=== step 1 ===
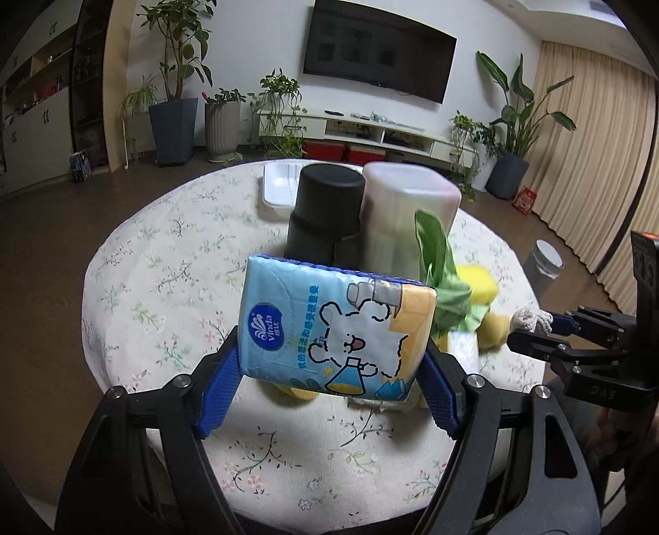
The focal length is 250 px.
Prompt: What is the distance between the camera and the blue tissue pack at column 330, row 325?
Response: Approx. 9.0cm

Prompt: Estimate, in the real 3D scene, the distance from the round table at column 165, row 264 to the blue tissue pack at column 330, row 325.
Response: Approx. 26.4cm

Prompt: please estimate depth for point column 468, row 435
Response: Approx. 4.7cm

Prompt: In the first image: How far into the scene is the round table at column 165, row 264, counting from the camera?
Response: Approx. 26.4cm

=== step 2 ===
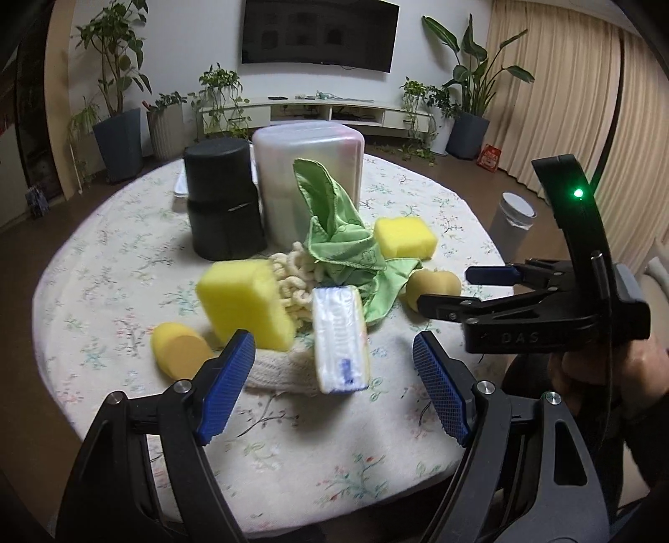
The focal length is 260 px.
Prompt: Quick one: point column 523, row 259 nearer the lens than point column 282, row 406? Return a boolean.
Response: False

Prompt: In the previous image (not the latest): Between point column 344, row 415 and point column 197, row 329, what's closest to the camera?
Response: Point column 344, row 415

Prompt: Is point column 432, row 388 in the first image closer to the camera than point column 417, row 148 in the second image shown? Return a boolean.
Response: True

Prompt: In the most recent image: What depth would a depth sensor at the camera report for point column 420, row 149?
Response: Approx. 217.7cm

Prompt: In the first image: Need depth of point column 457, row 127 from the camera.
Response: Approx. 191.6cm

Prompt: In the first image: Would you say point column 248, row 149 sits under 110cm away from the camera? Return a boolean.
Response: False

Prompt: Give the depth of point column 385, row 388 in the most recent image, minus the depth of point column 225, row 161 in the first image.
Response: -155.6cm

